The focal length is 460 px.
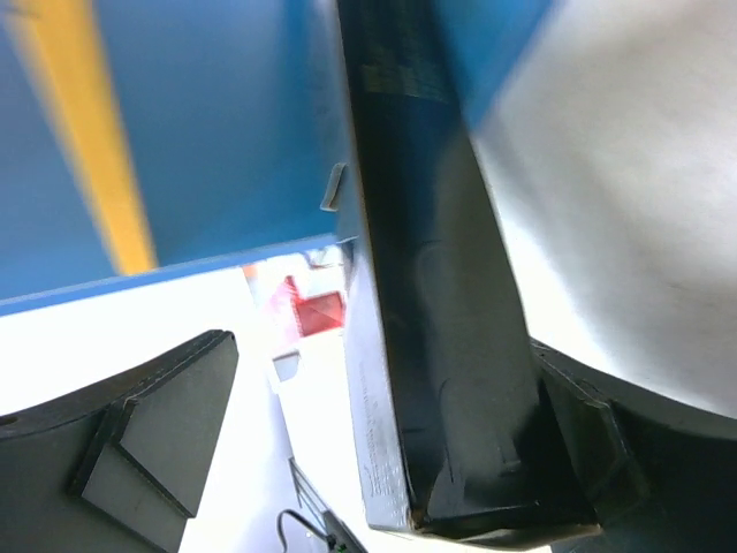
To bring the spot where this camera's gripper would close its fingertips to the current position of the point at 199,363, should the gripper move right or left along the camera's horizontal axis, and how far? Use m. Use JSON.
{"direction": "left", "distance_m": 0.042}

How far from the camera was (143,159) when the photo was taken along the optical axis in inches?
8.15

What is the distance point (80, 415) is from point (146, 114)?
6.79 inches

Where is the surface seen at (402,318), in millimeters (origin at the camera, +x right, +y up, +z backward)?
(8, -10, -102)

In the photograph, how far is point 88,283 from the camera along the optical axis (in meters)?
0.18

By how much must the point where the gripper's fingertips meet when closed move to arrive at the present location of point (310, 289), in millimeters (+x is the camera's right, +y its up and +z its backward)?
(-36, 8, -169)

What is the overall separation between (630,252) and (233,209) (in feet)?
0.53

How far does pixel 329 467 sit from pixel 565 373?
0.50m

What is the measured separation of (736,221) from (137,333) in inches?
29.67

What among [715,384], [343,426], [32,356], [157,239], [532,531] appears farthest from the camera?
[32,356]

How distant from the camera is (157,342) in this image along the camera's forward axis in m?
0.72

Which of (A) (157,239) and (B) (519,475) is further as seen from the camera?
(A) (157,239)

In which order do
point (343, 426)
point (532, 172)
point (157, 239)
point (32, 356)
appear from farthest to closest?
point (32, 356)
point (343, 426)
point (157, 239)
point (532, 172)

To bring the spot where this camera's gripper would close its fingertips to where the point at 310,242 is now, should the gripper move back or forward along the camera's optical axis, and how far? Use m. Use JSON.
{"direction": "forward", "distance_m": 0.068}

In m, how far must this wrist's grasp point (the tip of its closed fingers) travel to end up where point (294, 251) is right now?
0.08

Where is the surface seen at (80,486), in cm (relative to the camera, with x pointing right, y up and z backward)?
(-4.6, -3.4, -7.2)

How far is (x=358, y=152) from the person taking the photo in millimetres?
122

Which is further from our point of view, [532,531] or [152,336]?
[152,336]

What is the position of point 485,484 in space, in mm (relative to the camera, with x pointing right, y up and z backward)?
(23, -41, -88)

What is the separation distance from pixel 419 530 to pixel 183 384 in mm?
65

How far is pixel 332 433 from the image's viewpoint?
1.633 ft

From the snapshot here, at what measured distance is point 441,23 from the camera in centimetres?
16.9

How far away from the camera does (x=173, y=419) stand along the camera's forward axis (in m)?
0.11

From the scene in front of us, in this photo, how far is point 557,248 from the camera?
0.16 metres

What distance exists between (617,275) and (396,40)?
0.10m

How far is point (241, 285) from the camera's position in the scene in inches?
30.43

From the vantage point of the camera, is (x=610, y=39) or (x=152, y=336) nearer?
(x=610, y=39)
